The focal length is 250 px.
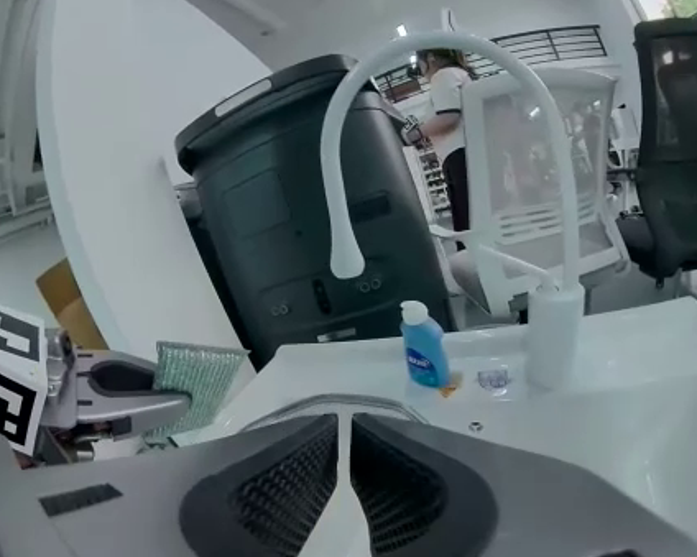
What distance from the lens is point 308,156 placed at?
1.633ft

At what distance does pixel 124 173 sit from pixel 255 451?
1.989ft

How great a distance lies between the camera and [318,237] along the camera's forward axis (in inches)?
21.20

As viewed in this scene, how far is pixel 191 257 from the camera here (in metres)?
0.525

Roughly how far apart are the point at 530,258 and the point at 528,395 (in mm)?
447

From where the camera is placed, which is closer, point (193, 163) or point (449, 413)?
point (449, 413)

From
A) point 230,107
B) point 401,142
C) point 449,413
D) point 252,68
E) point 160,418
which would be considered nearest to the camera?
point 160,418

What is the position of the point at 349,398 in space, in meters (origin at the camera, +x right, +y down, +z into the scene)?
(0.001, 0.165, 0.320)

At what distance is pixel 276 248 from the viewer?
1.820ft

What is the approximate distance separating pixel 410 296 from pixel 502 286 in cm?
22.9

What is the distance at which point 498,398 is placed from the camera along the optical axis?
24.2 cm

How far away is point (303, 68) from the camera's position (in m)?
0.397

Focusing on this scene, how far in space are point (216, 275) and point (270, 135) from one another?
0.379 meters

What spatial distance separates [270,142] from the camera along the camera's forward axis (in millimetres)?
497

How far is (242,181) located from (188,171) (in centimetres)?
19.3

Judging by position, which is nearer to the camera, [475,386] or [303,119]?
[475,386]

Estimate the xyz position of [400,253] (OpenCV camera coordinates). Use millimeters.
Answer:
(116, -56, 550)

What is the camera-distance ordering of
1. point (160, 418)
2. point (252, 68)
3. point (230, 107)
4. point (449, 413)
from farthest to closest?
1. point (252, 68)
2. point (230, 107)
3. point (449, 413)
4. point (160, 418)

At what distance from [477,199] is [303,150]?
410 millimetres

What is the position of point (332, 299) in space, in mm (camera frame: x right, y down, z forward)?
(-37, 50, 576)

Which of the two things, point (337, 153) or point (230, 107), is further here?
point (230, 107)

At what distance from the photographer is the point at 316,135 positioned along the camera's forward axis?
0.486m

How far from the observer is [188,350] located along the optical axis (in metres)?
0.188
